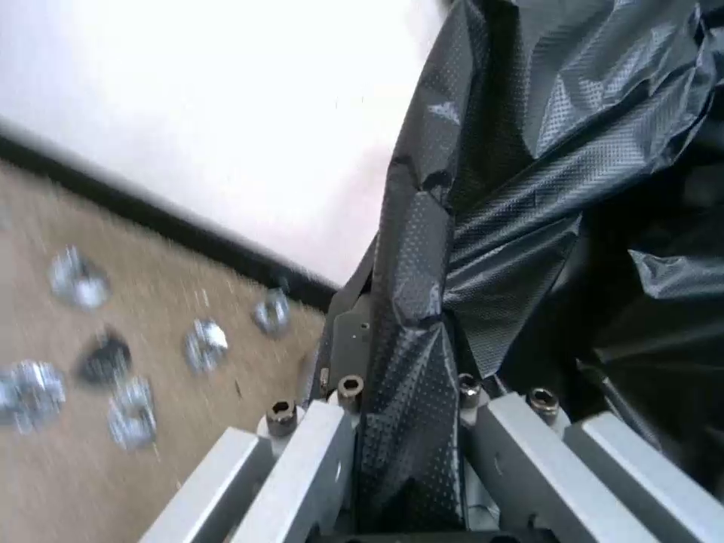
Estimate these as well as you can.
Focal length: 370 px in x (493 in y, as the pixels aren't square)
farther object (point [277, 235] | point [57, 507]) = point [277, 235]
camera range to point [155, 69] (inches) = 16.6
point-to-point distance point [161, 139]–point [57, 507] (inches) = 13.0
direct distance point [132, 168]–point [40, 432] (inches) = 10.3
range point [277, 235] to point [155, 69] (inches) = 8.6
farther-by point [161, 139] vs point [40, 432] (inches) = 3.2
